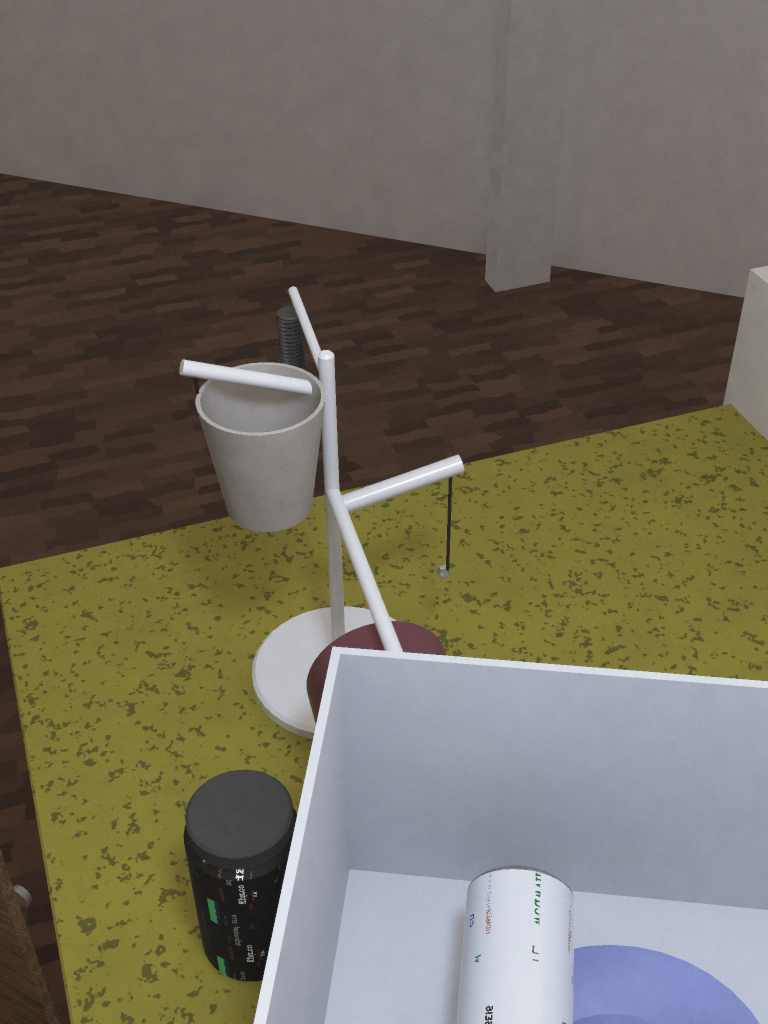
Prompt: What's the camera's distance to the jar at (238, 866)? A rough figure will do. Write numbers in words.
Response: seventy-three centimetres

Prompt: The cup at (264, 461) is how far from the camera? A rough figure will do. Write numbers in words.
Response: seventy-nine centimetres

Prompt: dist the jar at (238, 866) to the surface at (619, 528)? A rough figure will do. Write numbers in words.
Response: fifty-seven centimetres

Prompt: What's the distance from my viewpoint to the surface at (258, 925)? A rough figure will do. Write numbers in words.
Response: seventy-six centimetres

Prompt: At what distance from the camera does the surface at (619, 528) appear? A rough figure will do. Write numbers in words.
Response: one hundred sixteen centimetres

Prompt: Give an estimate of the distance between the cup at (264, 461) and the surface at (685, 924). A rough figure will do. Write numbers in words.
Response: forty-two centimetres

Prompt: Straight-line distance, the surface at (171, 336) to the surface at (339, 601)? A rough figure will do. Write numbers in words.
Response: two hundred thirty-two centimetres

